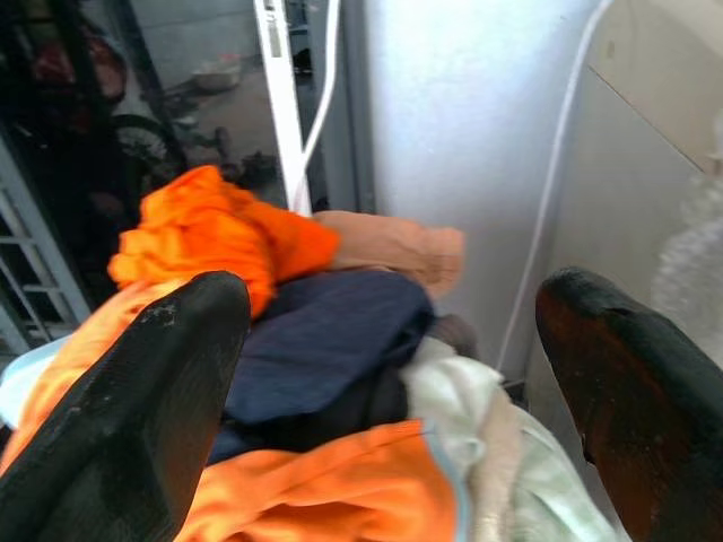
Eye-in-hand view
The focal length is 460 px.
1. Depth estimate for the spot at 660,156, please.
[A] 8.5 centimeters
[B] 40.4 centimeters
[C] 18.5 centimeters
B
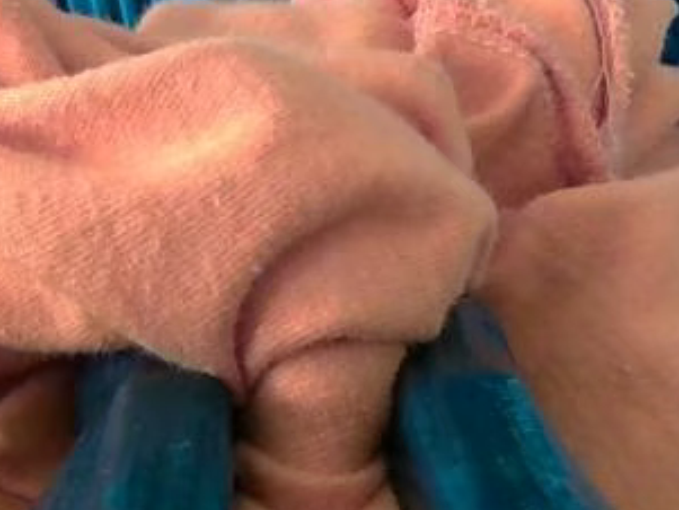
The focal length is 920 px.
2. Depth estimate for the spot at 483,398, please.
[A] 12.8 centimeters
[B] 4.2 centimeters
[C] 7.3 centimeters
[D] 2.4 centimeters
C
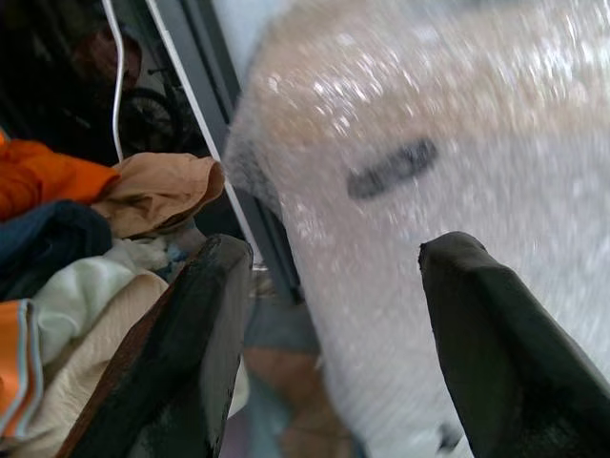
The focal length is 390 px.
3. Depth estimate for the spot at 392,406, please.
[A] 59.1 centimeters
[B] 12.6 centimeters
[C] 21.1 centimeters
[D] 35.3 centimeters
D
